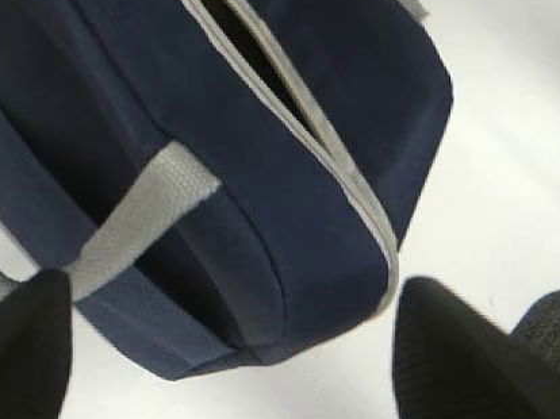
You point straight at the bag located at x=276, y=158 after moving one centimetre to the right and one centimetre up.
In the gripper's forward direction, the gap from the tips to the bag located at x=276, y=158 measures nine centimetres.
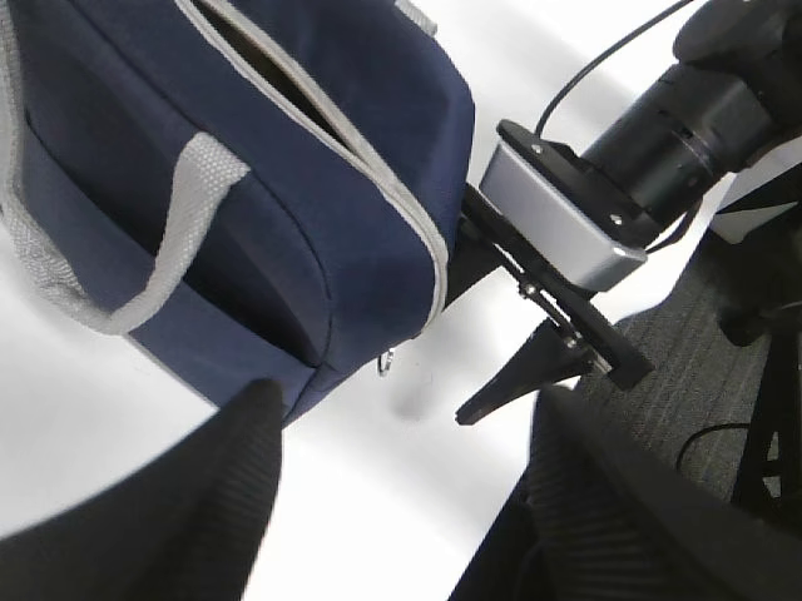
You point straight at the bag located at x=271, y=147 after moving four centimetres to the left and four centimetres up.
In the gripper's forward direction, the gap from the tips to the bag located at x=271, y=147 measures ten centimetres.
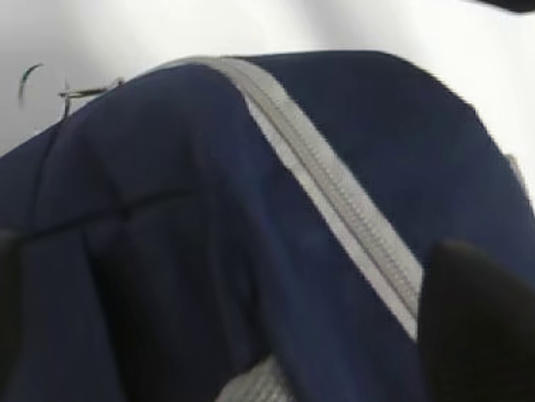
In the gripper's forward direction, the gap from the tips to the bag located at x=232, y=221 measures four centimetres.
